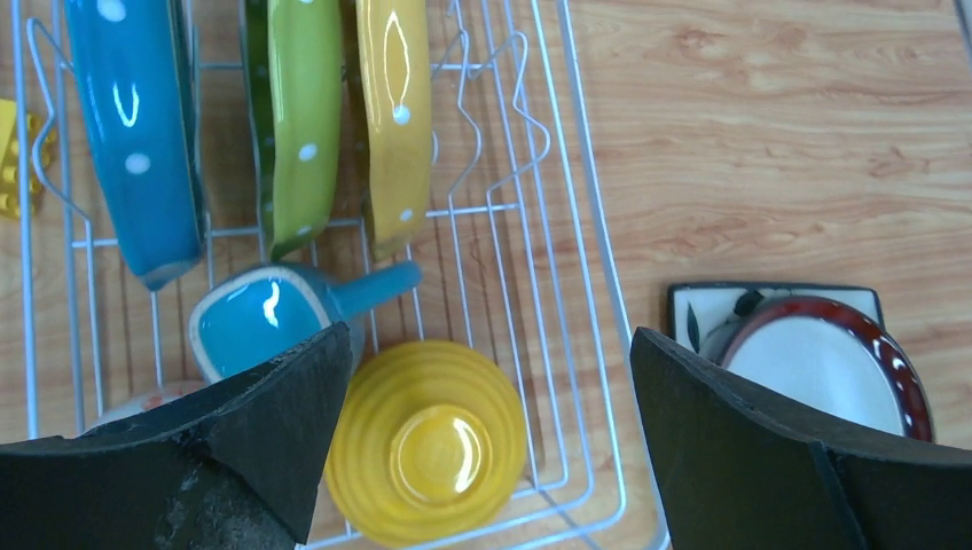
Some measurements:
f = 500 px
Query: Is the blue plate @ (130, 50) on the gripper's line, within 2 inches?
Result: no
Query: What distance separates the yellow plate @ (426, 458) from the camera? Tell me briefly.
Result: About 10.2 inches.
Query: Tell me the sideways distance I'd have to cover to line up with the yellow plate @ (426, 458). Tell me briefly.
Result: 1.4 inches to the left or so.
Query: For alignment with the rack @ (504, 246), what lateral step should the arm take? Tell me briefly.
Result: Approximately 0.3 inches to the right.
Query: How far away does the rack sit from the point where this was shot? Tell me briefly.
Result: Roughly 14.6 inches from the viewpoint.
